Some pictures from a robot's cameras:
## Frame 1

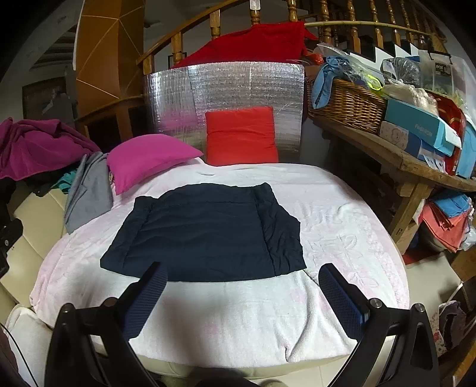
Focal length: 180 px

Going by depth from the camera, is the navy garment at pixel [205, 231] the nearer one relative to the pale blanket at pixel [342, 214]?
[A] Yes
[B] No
[A]
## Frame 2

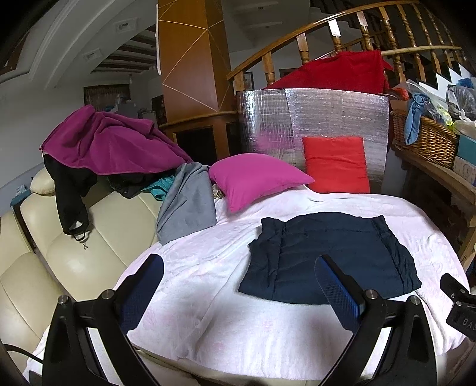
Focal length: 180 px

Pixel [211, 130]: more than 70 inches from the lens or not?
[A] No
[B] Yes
[A]
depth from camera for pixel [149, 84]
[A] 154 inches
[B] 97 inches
[A]
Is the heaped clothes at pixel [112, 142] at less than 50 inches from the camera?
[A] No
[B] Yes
[B]
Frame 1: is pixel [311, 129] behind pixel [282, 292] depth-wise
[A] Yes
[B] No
[A]
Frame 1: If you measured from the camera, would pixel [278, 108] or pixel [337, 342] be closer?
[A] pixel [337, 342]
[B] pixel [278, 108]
[A]
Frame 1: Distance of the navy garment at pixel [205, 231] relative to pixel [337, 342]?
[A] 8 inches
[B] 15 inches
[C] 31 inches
[B]
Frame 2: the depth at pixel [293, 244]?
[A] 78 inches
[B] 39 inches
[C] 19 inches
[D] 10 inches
[C]
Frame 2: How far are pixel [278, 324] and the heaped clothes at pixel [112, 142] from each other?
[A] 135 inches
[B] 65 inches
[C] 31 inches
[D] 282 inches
[C]
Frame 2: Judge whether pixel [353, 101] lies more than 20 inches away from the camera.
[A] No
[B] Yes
[B]
